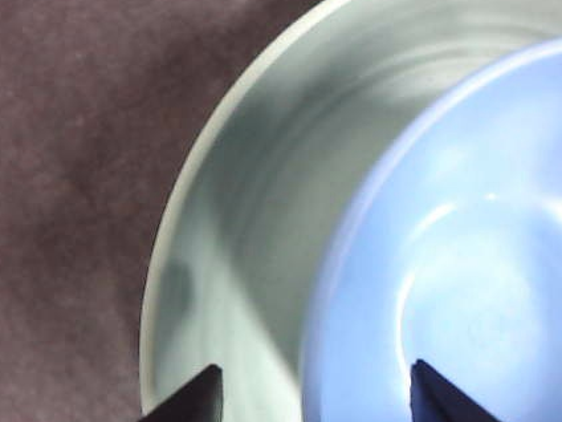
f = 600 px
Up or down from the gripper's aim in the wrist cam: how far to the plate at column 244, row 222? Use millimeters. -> up by 22 mm
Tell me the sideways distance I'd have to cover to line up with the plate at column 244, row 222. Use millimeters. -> left by 19 mm
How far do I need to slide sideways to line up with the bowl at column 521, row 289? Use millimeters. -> right by 57 mm
